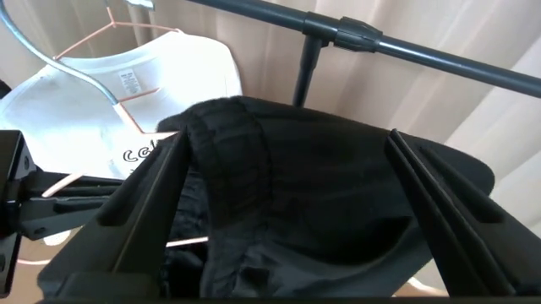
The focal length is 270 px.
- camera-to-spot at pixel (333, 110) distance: 71 cm
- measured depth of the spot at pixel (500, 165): 75 cm
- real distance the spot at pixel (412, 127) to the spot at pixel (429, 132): 4 cm
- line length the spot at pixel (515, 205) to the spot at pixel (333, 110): 72 cm
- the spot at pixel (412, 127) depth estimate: 71 cm
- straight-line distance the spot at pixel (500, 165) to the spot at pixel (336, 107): 50 cm
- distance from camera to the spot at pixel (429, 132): 69 cm
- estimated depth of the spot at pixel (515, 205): 88 cm
